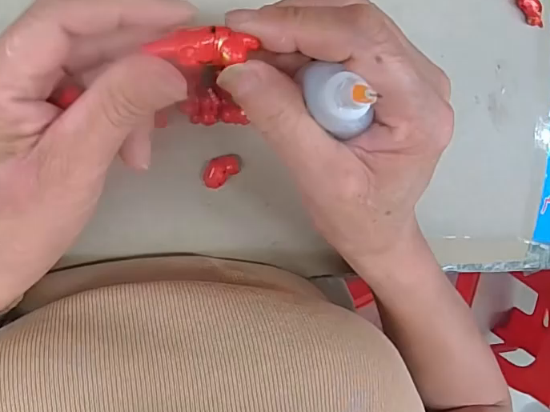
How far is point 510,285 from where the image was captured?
1.305 metres

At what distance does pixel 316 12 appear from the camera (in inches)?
5.92

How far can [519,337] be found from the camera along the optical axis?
1.343 metres

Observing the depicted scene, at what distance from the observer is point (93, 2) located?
0.440 ft

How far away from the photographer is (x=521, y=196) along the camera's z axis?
35.9 centimetres

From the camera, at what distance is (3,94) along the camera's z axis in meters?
0.133

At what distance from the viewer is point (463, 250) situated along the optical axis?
357 millimetres
